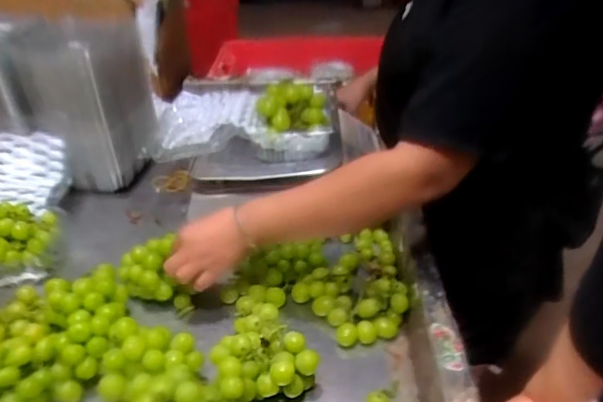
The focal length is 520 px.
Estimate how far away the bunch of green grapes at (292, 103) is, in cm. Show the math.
Edge pixels: (256, 106), (328, 106)
Actual size ≈ 11.3 cm
Size in the image = 328 - 256 = 72 px
Depth = focal length × actual size / size in the image = 520 × 11.3 / 72 = 81.6 cm
